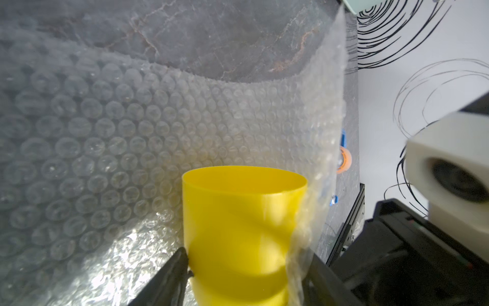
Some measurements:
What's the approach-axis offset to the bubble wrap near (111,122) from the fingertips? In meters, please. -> 0.031 m
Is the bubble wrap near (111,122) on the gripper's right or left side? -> left
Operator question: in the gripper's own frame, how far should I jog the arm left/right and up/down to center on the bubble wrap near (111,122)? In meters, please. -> left: 0.074 m; up: 0.059 m
